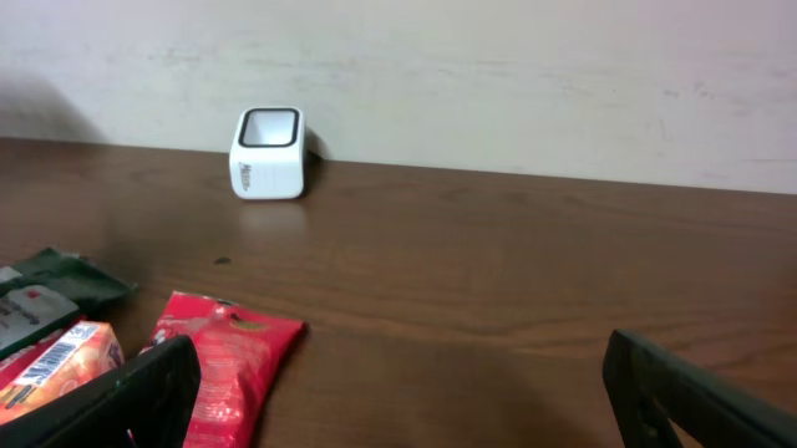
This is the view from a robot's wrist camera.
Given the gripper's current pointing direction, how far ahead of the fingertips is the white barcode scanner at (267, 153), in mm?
About 396 mm
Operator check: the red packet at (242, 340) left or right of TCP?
Left
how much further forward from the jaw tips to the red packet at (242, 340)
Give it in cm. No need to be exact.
About 14 cm
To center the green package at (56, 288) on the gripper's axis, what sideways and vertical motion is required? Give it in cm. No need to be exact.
Left: 28 cm, down: 12 cm
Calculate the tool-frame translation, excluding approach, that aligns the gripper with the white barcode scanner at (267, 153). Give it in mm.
Left: 154 mm, down: 53 mm
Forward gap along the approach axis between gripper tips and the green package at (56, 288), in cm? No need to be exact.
About 21 cm
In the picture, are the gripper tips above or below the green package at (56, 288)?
Below
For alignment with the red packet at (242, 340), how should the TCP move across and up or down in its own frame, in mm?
Left: 103 mm, down: 112 mm
